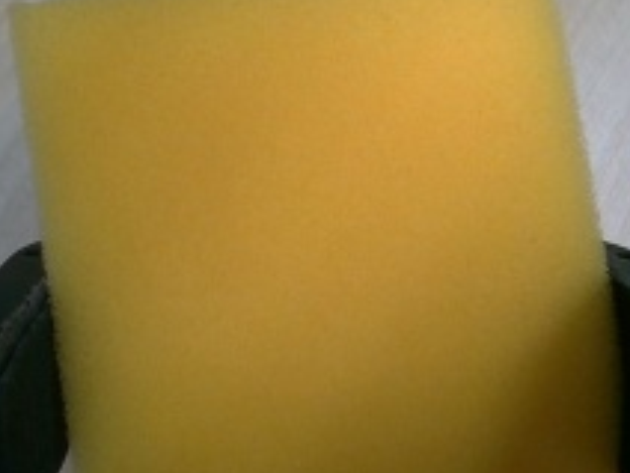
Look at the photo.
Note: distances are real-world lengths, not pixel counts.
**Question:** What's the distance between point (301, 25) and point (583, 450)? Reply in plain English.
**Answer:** In the real scene, point (301, 25) and point (583, 450) are separated by 2.5 inches, point to point.

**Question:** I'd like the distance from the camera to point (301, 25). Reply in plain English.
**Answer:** Measured from the camera, point (301, 25) is 2.9 inches away.

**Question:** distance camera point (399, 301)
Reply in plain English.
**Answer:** The depth at point (399, 301) is 3.0 inches.

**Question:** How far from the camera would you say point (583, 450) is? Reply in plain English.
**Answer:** The estimated depth of point (583, 450) from the camera is 3.3 inches.

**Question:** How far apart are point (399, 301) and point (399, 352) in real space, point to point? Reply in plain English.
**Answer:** Point (399, 301) and point (399, 352) sit about 0.2 inches from each other.

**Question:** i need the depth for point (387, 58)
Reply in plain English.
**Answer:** The range from the camera to point (387, 58) is 2.9 inches.

